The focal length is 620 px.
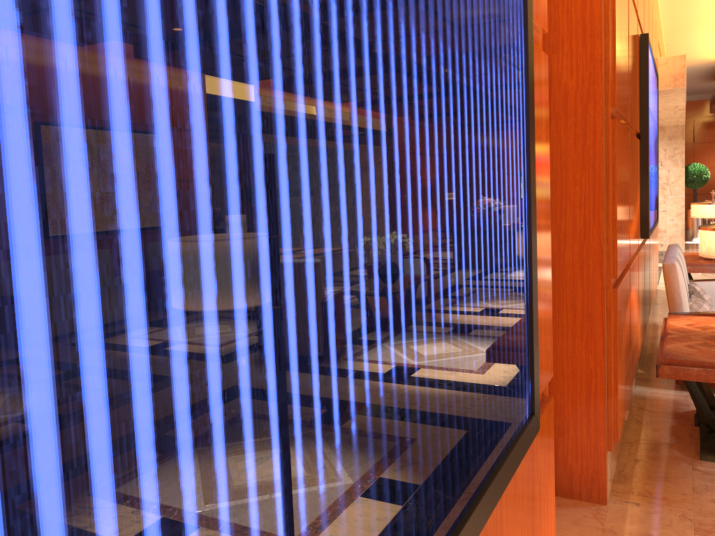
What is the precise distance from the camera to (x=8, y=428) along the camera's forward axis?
0.75ft

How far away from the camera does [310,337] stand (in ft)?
1.36

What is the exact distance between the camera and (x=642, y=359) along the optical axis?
17.7ft

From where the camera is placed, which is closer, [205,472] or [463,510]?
[205,472]

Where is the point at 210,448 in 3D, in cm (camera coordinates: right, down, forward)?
(-8, 11, 33)

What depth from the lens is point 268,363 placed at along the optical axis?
1.22ft

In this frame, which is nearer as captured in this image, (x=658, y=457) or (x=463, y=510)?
(x=463, y=510)

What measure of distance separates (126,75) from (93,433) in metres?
0.16

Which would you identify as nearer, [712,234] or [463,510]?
[463,510]

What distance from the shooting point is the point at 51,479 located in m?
0.25

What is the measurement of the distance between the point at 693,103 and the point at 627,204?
18.8m

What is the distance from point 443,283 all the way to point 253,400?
32 centimetres

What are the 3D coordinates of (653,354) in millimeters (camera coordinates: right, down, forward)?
(2646, 993, 5535)

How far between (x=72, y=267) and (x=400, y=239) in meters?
0.33

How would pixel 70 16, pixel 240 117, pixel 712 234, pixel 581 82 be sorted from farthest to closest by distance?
pixel 712 234
pixel 581 82
pixel 240 117
pixel 70 16

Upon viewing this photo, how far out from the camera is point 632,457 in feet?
11.4

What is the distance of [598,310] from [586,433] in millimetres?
606

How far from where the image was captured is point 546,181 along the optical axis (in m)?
1.40

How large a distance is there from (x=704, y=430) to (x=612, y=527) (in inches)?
46.5

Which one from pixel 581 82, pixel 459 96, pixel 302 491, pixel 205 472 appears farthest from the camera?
pixel 581 82

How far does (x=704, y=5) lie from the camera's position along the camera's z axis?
9451 mm

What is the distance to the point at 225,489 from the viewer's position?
338mm

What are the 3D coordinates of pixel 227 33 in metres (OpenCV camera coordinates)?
(-0.07, -0.12, 0.34)
